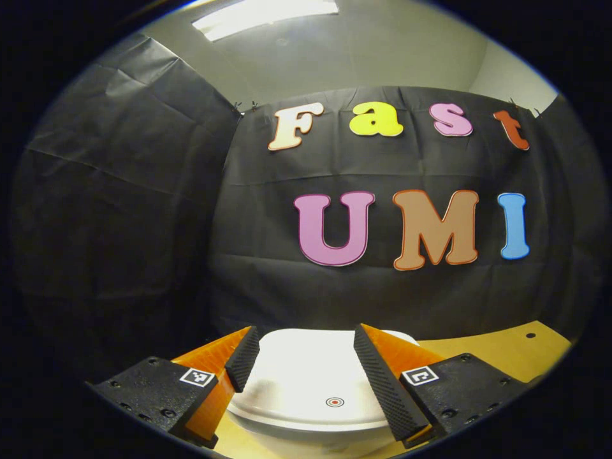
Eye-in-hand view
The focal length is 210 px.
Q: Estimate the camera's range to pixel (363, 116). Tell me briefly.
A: Its depth is about 69.1 cm.
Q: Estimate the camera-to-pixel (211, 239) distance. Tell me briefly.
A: Somewhere near 86.2 cm.
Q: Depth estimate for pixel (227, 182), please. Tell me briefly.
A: Roughly 87.6 cm from the viewpoint.
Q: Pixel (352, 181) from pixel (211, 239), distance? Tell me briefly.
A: Straight line: 67.7 cm.
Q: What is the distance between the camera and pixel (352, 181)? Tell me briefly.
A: Estimated at 67.5 cm.
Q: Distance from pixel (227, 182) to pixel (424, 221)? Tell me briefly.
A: It's about 83.8 cm.
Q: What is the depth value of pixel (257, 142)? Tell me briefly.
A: Pixel (257, 142) sits about 86.4 cm away.
